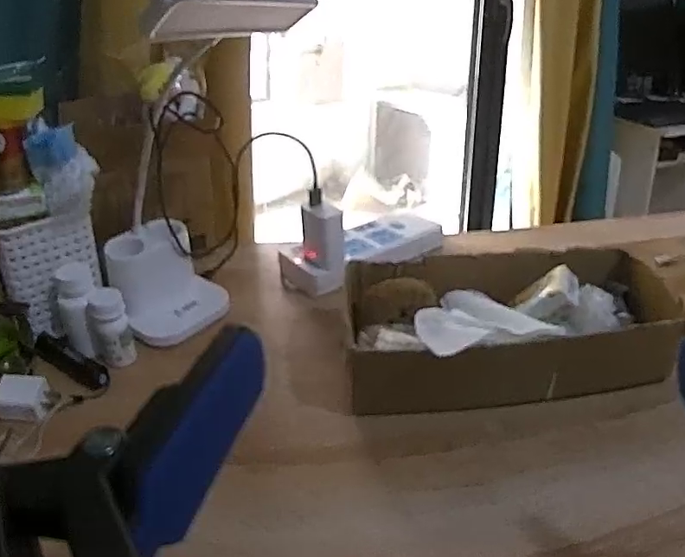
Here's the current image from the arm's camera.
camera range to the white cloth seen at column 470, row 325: 0.356 metres
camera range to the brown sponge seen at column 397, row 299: 0.423 metres
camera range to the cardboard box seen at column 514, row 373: 0.352 metres
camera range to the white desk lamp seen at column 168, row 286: 0.487 metres
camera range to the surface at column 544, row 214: 1.168 metres
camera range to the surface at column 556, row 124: 1.055 metres
